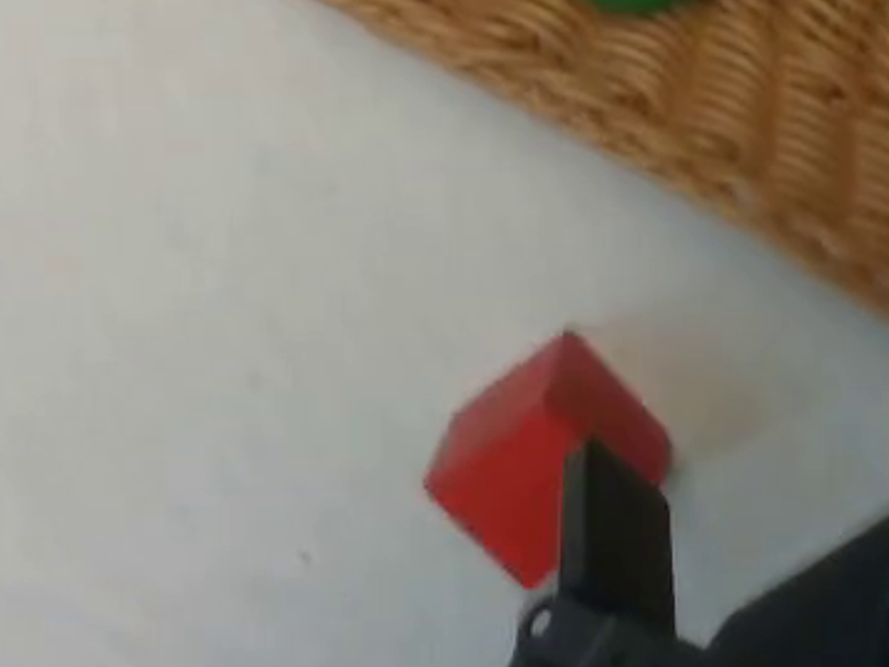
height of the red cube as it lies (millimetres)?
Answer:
50mm
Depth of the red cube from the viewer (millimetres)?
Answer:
429mm
